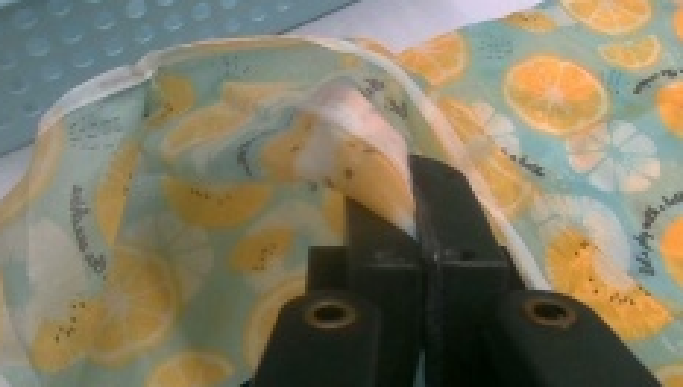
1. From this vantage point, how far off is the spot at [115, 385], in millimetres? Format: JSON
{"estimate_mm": 227}
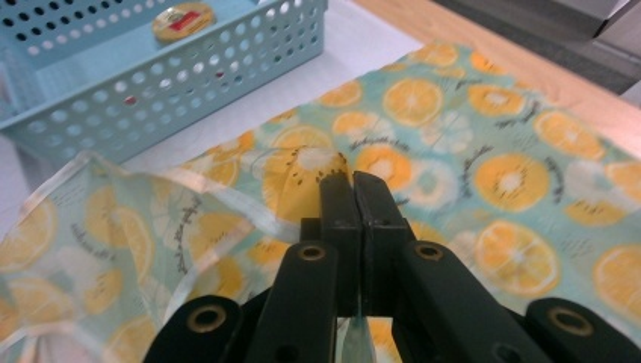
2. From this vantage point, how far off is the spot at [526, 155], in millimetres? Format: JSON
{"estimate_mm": 256}
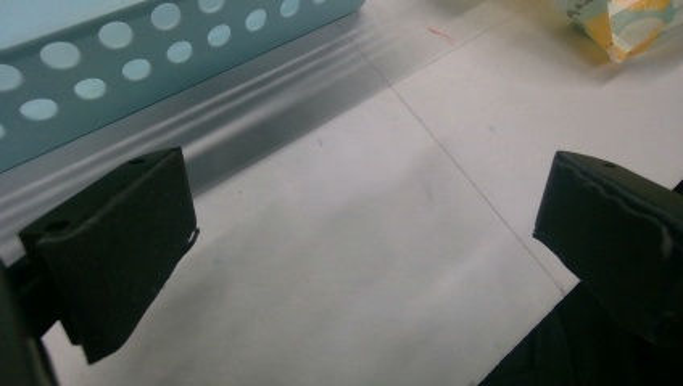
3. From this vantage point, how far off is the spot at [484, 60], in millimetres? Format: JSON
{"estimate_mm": 165}
